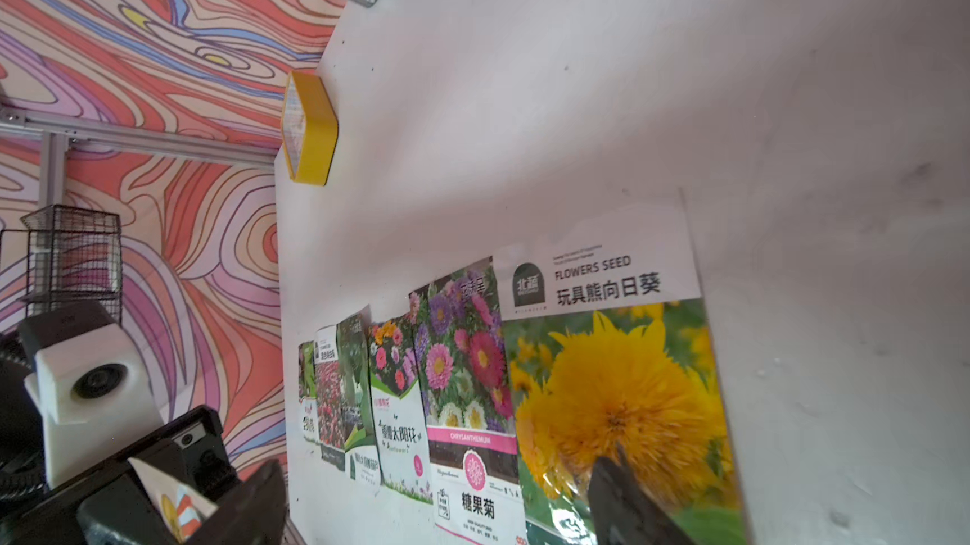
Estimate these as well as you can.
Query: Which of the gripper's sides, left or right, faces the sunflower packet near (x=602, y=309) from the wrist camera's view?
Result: right
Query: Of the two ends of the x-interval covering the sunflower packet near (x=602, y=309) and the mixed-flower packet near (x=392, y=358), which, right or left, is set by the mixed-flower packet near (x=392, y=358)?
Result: left
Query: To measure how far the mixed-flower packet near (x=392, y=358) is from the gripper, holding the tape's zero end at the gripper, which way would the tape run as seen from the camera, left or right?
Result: left
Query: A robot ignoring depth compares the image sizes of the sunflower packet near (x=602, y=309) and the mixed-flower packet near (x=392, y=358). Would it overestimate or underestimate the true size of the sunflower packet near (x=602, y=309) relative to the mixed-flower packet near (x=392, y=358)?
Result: overestimate
